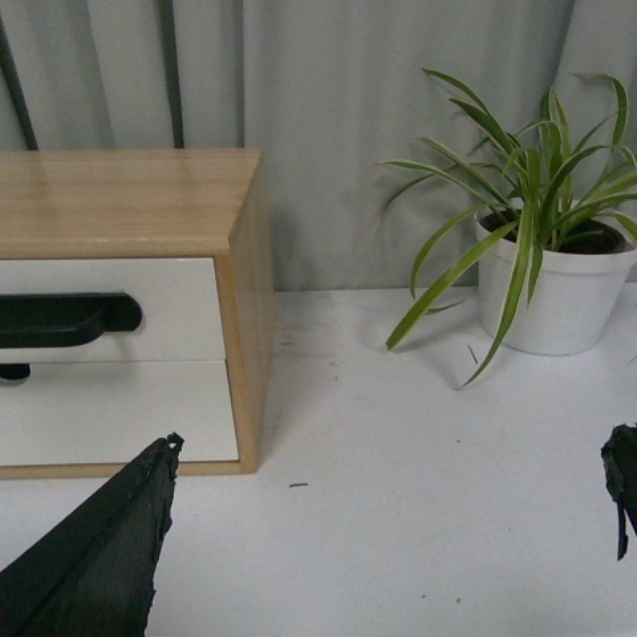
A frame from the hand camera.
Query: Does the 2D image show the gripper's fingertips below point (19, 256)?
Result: Yes.
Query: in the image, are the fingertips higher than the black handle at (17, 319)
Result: No.
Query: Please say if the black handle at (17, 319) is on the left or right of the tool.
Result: Left.
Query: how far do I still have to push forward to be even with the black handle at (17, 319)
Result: 8.3 inches.
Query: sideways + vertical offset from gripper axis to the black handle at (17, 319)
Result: 8.0 inches to the left; 3.6 inches down.
